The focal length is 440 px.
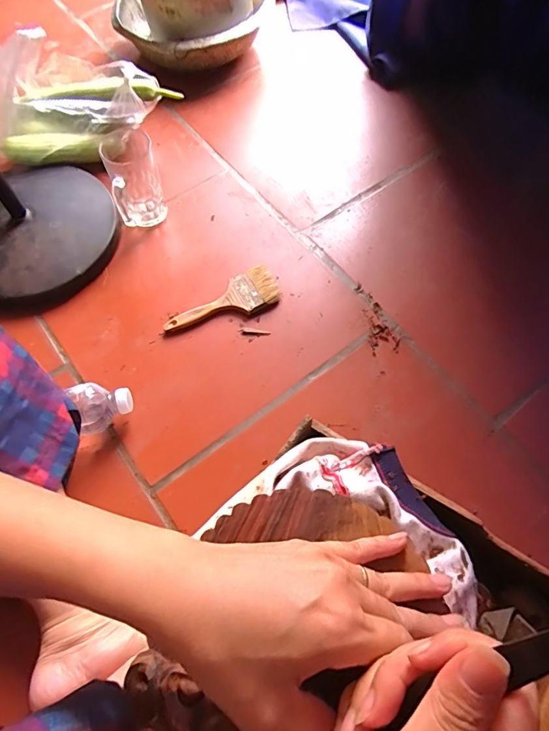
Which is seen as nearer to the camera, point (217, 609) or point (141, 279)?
point (217, 609)

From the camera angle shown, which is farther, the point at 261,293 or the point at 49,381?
the point at 261,293

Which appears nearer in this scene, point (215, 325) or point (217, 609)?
point (217, 609)

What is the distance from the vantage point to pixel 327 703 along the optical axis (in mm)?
209

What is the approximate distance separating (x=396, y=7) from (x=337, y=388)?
0.80 meters

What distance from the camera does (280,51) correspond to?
0.95 metres

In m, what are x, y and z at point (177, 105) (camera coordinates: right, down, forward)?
(-0.189, -0.506, 0.849)

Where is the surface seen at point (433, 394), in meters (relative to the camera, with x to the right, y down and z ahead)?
(0.218, 0.040, 0.594)

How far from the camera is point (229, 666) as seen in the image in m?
0.19

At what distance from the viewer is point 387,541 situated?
0.26 metres

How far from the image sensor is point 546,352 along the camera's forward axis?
63.0 centimetres

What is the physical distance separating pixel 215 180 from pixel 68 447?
52.1 cm

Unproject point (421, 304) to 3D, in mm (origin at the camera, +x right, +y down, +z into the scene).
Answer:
(223, -93, 662)

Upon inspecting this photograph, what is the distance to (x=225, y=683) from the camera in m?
0.19

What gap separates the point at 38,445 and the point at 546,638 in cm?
46.7

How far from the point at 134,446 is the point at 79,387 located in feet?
0.34

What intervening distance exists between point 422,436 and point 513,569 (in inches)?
6.86

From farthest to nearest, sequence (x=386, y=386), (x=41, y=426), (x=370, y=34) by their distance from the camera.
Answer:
1. (x=370, y=34)
2. (x=386, y=386)
3. (x=41, y=426)

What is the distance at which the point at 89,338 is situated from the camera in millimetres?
628

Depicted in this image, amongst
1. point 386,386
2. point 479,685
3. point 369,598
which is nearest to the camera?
point 479,685

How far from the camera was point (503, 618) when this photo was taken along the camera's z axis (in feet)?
1.30

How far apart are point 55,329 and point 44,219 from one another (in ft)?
0.58

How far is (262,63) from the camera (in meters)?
0.92
